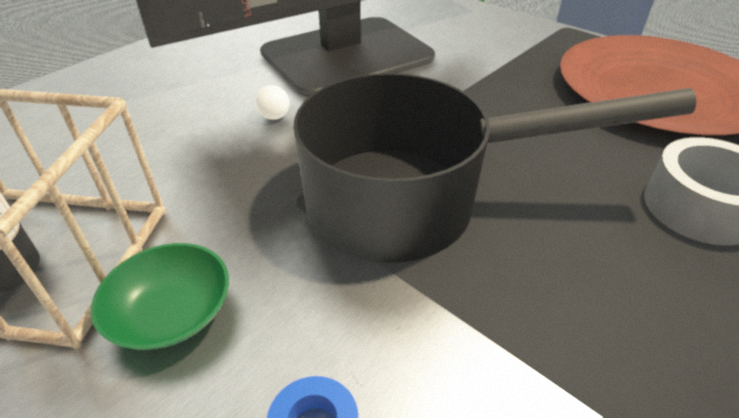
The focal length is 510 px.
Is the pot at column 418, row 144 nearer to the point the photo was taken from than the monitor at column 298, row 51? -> Yes.
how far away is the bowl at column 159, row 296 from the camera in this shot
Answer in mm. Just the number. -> 416
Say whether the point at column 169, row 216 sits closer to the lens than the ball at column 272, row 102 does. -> Yes.
